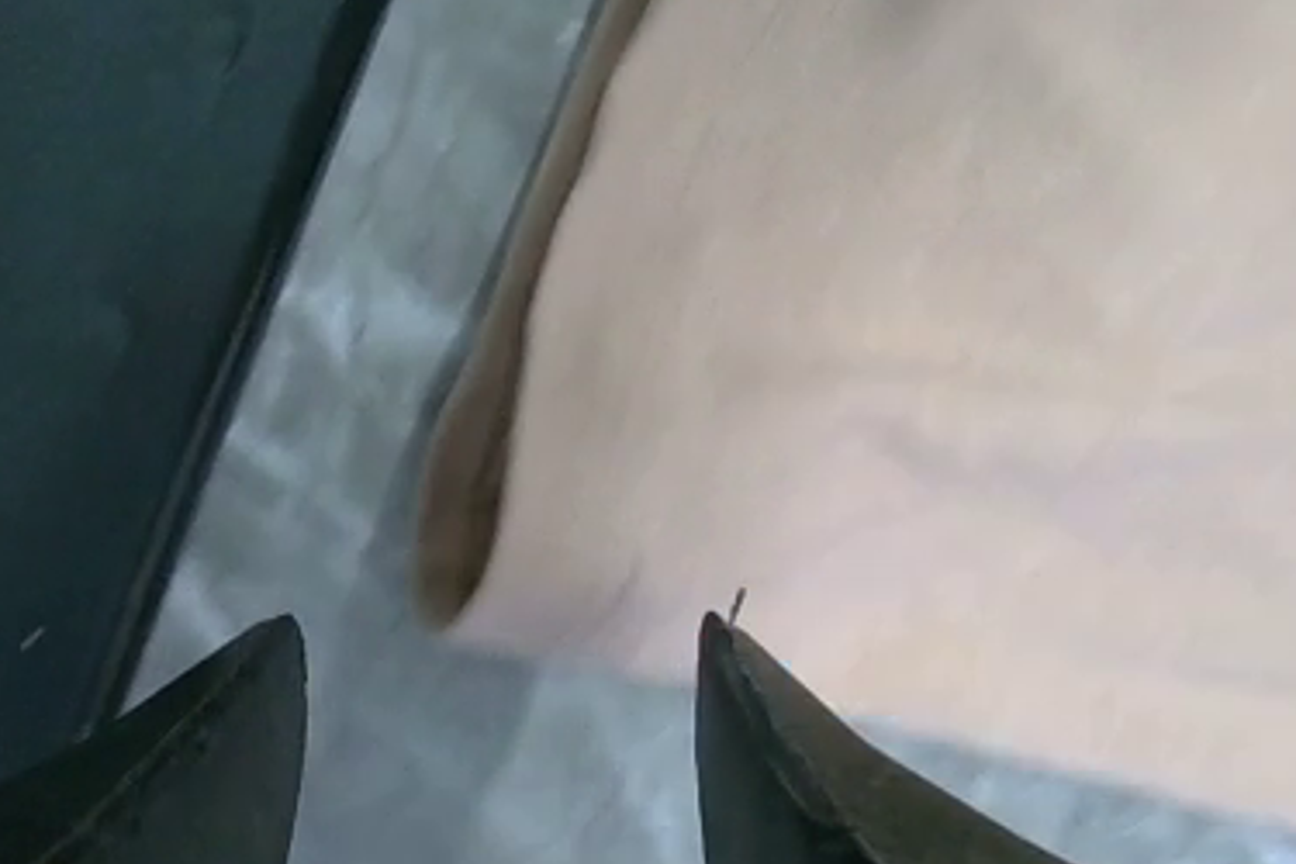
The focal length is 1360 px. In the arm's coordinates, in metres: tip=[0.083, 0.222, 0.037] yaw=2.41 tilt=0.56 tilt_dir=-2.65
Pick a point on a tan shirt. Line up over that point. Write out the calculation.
Tan shirt: at (1069, 323)
Spot straight below the gripper: (457, 553)
Offset right in the image ≈ 0.084 m
Offset up in the image ≈ 0.027 m
Image right, in the arm's axes = (cos(yaw), sin(yaw)) = (cos(2.41), sin(2.41)) = (-0.744, 0.668)
Image up, in the arm's axes = (-sin(yaw), cos(yaw)) = (-0.668, -0.744)
Move = offset right · image right + offset up · image up = 0.084 · (-0.744, 0.668) + 0.027 · (-0.668, -0.744) = (-0.081, 0.036) m
New position = tip + move = (0.083, 0.222) + (-0.081, 0.036) = (0.002, 0.258) m
Length of the move = √((-0.081)² + 0.036²) = 0.089 m
Lined up before the move (within 0.02 m)? 0.089 ≥ 0.02, so no
